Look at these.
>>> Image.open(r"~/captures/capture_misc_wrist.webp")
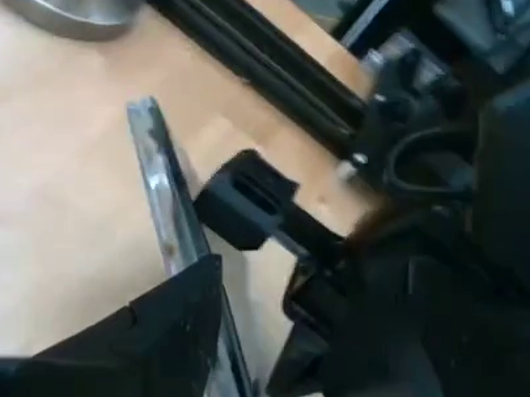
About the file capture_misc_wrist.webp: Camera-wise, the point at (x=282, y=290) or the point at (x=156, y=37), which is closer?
The point at (x=282, y=290).
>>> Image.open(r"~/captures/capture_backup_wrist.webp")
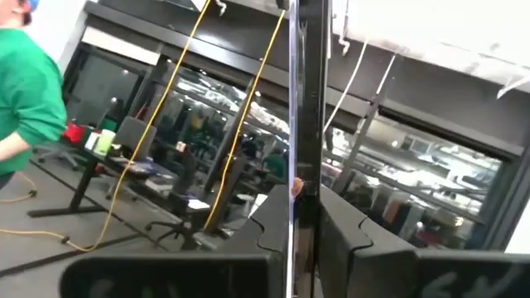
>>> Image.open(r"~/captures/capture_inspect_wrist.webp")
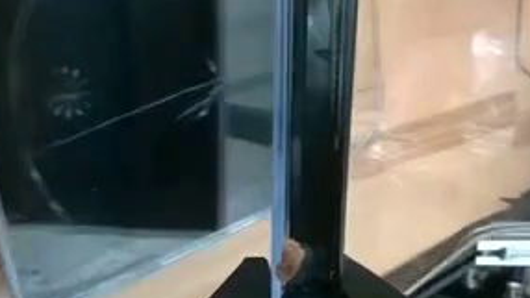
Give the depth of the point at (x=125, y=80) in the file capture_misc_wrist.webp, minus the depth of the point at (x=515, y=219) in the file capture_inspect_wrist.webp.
-0.230 metres.
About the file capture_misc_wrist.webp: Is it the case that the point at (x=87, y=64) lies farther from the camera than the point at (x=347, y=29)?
Nope.
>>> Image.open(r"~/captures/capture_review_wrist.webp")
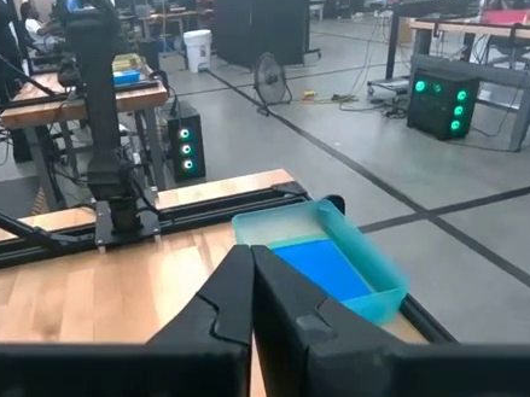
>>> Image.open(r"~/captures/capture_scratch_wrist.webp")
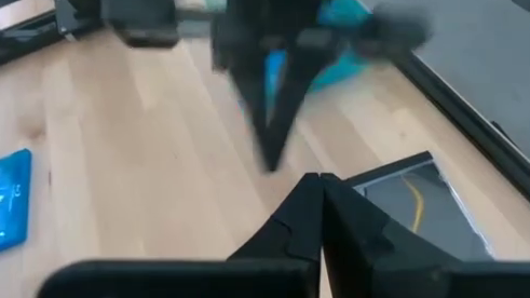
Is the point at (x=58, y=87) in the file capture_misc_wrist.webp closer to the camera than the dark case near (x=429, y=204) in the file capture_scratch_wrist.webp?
Yep.
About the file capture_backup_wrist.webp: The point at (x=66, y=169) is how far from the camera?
3.937 metres.
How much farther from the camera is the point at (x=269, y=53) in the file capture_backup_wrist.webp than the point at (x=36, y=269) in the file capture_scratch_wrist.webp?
3.267 metres.
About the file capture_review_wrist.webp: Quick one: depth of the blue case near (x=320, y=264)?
0.662 metres.
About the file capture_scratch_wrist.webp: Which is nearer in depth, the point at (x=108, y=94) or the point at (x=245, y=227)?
The point at (x=245, y=227).
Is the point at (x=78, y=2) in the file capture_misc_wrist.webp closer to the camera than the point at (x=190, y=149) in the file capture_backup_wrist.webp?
Yep.
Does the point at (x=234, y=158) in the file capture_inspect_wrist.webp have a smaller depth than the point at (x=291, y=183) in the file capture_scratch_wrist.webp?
Yep.
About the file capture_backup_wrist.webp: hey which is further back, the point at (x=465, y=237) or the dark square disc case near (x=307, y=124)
The point at (x=465, y=237).
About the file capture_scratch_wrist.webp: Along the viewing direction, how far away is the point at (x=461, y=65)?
1.531 metres.
